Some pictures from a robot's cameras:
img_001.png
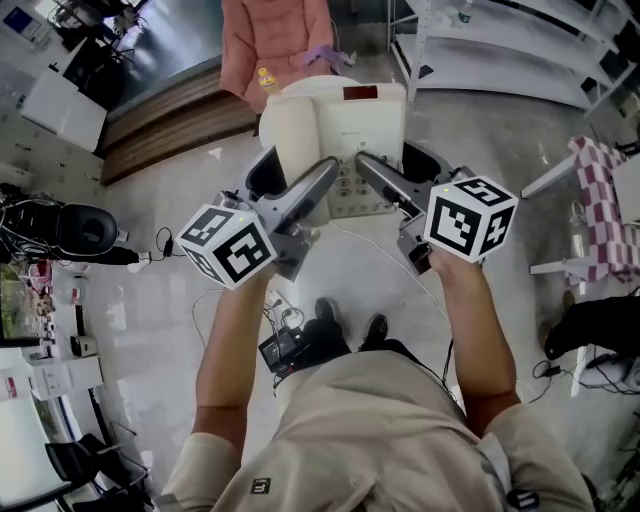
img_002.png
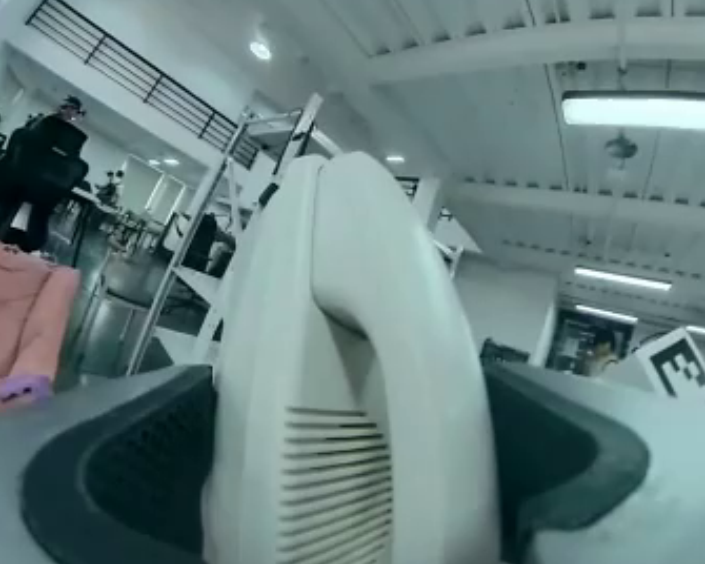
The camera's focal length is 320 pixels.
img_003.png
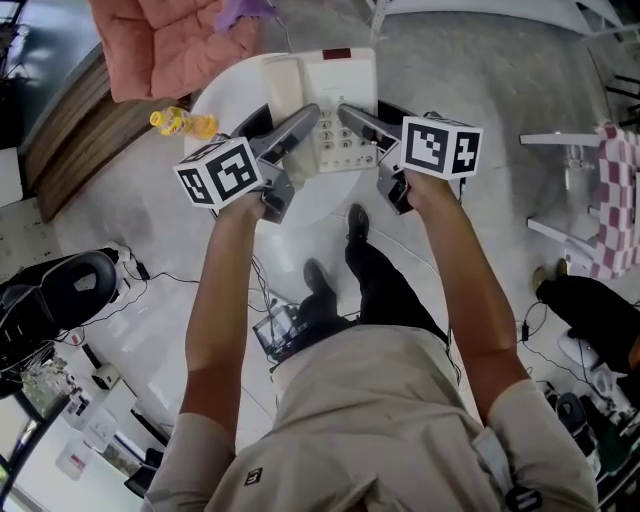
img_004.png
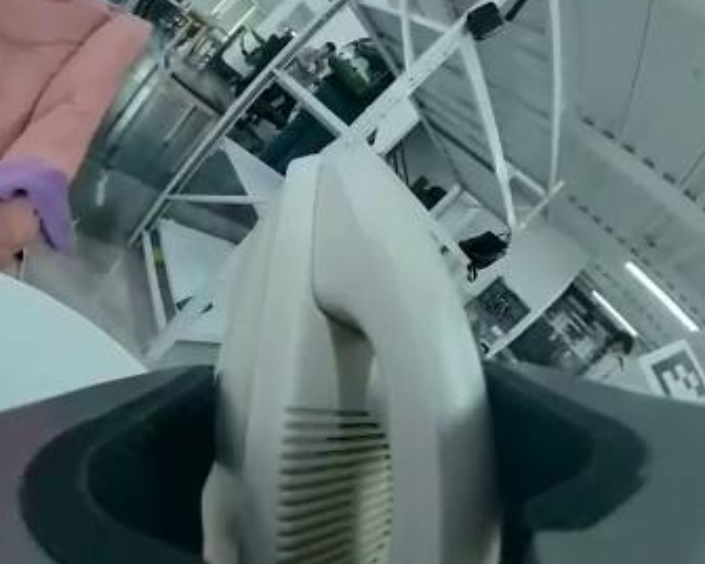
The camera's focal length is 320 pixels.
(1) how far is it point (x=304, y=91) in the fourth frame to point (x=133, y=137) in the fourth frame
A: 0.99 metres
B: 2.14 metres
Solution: A
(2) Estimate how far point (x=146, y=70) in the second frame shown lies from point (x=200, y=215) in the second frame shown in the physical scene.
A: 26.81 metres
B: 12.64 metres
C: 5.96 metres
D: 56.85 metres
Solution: C
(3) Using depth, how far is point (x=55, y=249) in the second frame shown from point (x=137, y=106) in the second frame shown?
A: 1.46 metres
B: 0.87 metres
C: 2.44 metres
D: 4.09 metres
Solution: D
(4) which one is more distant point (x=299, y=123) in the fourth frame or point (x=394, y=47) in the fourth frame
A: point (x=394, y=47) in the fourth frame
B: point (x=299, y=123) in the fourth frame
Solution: B
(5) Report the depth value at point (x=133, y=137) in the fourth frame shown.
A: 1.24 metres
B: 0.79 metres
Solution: A
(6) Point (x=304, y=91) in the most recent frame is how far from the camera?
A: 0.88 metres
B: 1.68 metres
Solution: A
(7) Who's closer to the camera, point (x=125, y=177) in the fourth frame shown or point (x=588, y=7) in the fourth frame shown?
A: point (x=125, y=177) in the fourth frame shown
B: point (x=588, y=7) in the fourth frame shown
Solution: A
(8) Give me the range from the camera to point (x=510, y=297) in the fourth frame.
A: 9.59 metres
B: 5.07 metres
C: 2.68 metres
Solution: B
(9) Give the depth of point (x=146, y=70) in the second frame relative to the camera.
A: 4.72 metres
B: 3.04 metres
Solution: A
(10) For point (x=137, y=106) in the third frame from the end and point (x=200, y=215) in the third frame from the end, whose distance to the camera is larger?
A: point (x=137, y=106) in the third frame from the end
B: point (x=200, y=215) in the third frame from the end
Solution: A
